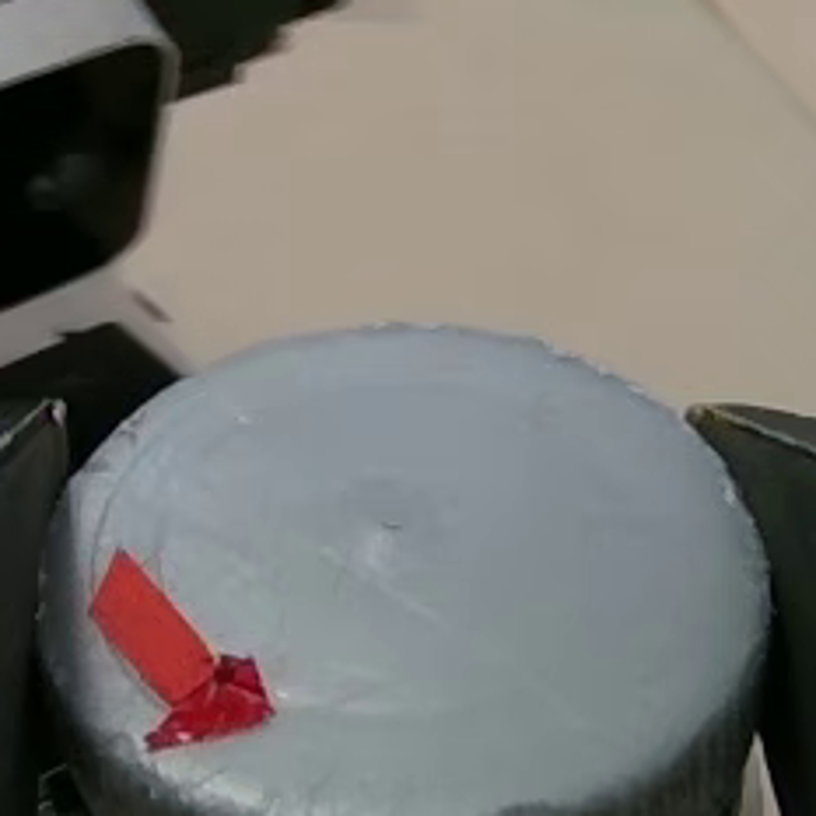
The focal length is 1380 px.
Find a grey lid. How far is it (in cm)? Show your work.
Pixel: (404, 611)
Opposite edges: (43, 635), (761, 635)
Apparent span = 761 - 43 = 718 px
Real span ~ 4.4 cm
Distance from the camera = focal length * real span / apparent span = 1380 * 4.4 / 718 = 8.5 cm
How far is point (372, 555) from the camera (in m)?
0.09
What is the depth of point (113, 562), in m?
0.09
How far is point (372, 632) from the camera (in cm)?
8.4
